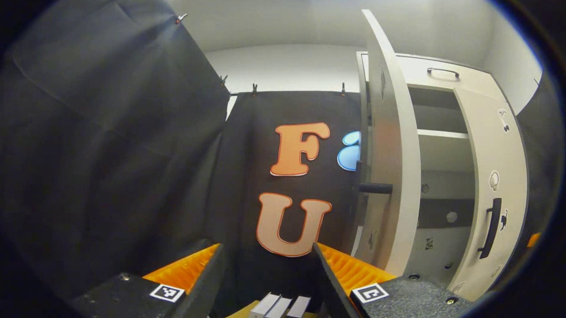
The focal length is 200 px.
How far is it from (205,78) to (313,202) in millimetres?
793

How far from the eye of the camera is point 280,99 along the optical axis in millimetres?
1009

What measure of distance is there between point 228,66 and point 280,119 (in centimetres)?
118.3

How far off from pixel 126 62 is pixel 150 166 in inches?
14.26

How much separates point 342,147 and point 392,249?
0.73 meters

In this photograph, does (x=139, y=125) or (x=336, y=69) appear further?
(x=336, y=69)

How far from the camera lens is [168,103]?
0.54 meters

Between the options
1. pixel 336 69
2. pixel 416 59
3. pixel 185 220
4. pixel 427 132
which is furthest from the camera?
pixel 336 69

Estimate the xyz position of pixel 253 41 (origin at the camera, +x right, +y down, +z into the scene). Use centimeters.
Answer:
(-30.1, -144.5, 170.3)

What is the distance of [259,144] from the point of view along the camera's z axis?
91.3cm

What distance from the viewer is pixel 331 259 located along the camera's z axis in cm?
11.0

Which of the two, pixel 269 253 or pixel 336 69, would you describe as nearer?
pixel 269 253

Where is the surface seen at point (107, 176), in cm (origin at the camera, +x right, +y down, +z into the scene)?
(-42.4, 5.2, 32.0)

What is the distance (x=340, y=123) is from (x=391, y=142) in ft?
2.38

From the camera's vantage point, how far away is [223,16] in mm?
1368

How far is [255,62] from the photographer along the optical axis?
153.5cm

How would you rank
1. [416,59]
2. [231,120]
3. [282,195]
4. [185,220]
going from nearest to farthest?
[416,59] → [185,220] → [282,195] → [231,120]

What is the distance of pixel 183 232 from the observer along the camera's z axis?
61.3 cm

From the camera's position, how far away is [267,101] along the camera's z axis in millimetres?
1025

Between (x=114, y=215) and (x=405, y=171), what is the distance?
576 mm

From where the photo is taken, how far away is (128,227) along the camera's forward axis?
36.9cm

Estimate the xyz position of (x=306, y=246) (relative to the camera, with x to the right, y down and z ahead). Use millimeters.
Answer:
(101, 402, 703)

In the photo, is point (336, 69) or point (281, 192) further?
point (336, 69)
